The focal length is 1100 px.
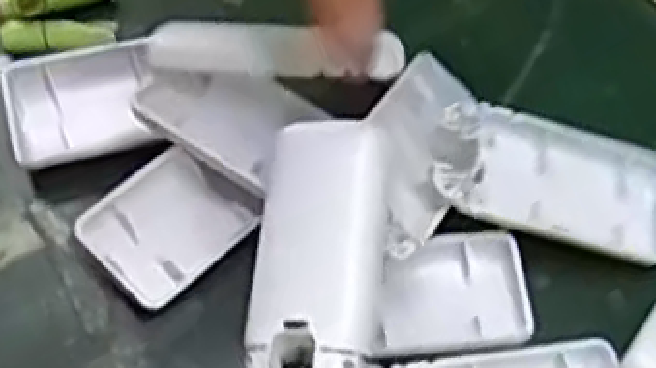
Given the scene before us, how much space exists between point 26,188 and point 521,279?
19.8 centimetres

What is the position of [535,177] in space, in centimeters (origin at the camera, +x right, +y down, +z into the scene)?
(7.9, -0.3, 42.0)

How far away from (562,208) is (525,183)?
1.7cm

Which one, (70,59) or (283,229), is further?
(70,59)

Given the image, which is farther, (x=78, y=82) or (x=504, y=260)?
(x=78, y=82)

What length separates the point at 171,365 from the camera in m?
0.392

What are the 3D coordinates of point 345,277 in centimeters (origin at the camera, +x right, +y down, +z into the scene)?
(0.6, 3.1, 36.7)

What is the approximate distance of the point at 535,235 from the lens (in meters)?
0.406

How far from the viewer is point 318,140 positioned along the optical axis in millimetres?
387

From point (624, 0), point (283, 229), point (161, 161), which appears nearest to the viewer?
point (283, 229)

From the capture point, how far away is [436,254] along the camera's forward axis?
1.356ft

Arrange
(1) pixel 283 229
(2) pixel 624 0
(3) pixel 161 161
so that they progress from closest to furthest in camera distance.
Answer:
(1) pixel 283 229 → (3) pixel 161 161 → (2) pixel 624 0

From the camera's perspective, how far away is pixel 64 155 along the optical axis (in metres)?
0.443

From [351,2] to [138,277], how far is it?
128 millimetres

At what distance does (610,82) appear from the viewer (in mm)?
467

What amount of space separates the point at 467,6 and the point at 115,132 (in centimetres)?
16.7

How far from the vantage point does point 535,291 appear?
0.408 m

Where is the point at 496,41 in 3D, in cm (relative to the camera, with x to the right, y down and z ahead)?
(7.5, -6.3, 48.5)

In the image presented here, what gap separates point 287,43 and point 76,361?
14.0cm

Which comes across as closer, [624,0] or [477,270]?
[477,270]

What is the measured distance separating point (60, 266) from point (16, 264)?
18mm

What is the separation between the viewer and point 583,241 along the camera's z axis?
1.322 feet

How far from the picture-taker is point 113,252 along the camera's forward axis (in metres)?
0.405
